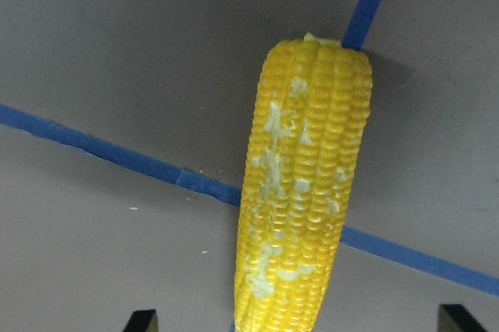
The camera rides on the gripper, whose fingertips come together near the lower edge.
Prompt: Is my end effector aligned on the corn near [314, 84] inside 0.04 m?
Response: nope

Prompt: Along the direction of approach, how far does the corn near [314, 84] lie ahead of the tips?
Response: 0.029 m

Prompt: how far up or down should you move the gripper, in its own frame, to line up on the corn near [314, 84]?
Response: up 0.082 m

